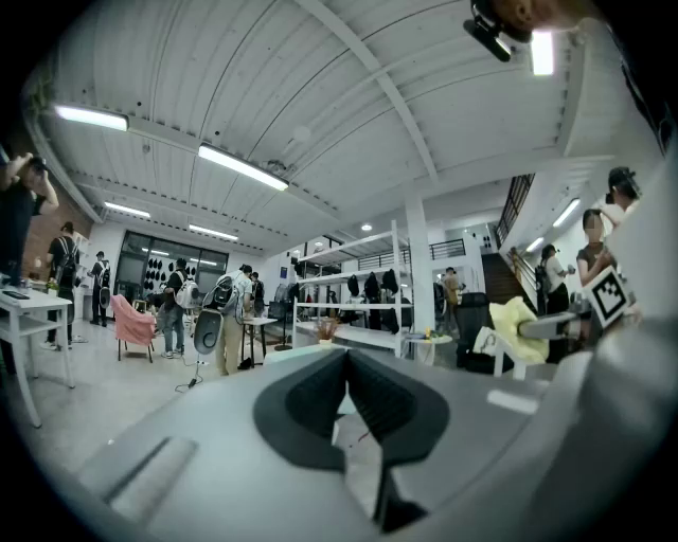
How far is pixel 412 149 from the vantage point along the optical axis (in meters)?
1.71

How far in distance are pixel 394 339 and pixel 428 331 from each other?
20.23 inches

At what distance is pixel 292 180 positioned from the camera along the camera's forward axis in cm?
232.7

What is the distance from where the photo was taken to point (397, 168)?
2077 mm

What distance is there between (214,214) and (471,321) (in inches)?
197.88

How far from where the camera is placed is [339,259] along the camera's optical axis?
3.04 meters

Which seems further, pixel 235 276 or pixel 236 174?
pixel 236 174

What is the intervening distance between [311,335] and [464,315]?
110.57 inches

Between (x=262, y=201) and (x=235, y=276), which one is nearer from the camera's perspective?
(x=235, y=276)

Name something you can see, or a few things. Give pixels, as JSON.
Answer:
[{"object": "cloth", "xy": [514, 323]}]

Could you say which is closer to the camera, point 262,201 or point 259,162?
point 259,162

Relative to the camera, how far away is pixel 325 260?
3.13 metres

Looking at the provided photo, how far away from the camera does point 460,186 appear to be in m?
1.86

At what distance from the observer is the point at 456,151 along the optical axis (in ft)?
5.23

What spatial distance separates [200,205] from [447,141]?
4543 mm

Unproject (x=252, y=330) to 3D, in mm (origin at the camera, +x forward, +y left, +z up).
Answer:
(1918, 1225, -840)

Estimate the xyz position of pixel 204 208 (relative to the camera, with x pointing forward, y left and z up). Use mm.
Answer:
(2730, 3026, 1340)

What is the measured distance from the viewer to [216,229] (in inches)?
138.38
